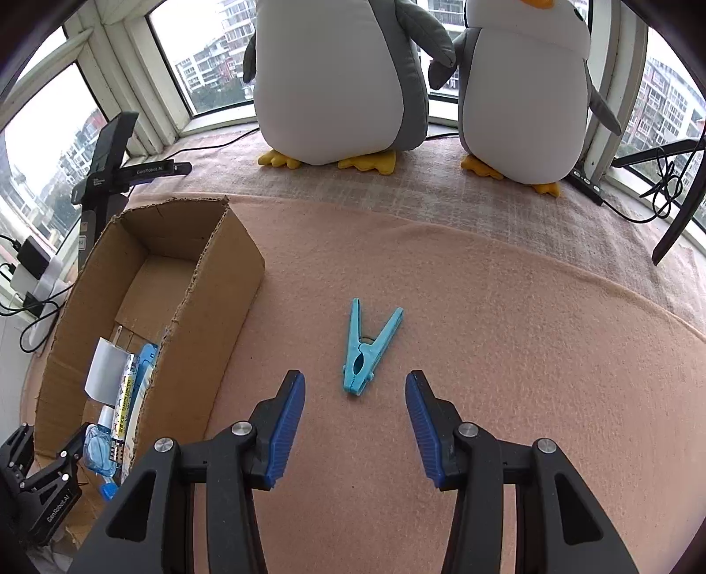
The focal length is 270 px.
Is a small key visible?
no
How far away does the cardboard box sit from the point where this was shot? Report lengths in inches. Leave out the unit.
4.9
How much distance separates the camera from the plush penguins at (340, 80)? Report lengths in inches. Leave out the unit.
6.4
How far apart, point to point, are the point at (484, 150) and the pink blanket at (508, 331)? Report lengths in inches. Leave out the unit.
6.3
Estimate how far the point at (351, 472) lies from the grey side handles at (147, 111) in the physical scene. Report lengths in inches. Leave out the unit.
not in frame
